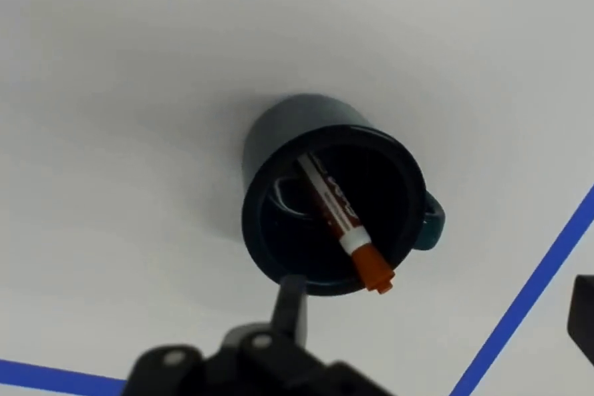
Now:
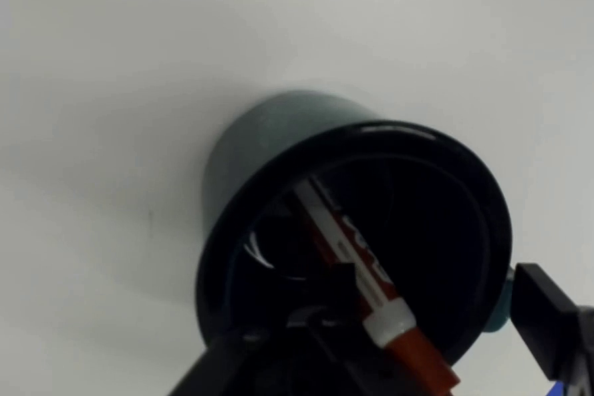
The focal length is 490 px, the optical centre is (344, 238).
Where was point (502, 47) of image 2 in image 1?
[439, 48]
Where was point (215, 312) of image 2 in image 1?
[253, 238]
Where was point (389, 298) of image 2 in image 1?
[354, 226]
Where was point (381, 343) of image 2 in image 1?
[349, 252]
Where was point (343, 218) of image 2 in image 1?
[328, 178]
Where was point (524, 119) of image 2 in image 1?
[463, 96]
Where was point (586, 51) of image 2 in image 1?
[505, 43]
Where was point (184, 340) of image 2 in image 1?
[239, 266]
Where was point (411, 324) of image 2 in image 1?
[368, 241]
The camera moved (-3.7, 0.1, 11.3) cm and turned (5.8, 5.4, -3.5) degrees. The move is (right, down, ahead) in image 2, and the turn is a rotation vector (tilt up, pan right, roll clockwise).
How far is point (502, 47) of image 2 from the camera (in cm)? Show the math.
Same point in image 1: (439, 48)
Lens distortion: small
Without the rotation = (439, 48) rotated by (-5.8, -5.4, 3.5) degrees = (399, 110)
Disparity in x = 399 - 502 = -103 px
Pixels from centre = 399 - 344 = 55 px
Depth = (focal length * move right - pixels from centre * move ahead) / disparity = (490 * (-3.7) - 55 * 11.3) / (-103) = (-1813 - 621.5) / (-103) = -2434.5 / (-103) = 23.6 cm
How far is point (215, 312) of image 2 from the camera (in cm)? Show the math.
Same point in image 1: (253, 238)
Lens distortion: small
Without the rotation = (253, 238) rotated by (-5.8, -5.4, 3.5) degrees = (202, 281)
Disparity in y = 281 - 312 = -31 px
Pixels from centre = 281 - 238 = 43 px
Depth = (focal length * move down - pixels from centre * move ahead) / disparity = (490 * 0.1 - 43 * 11.3) / (-31) = (49 - 485.9) / (-31) = -436.9 / (-31) = 14.1 cm
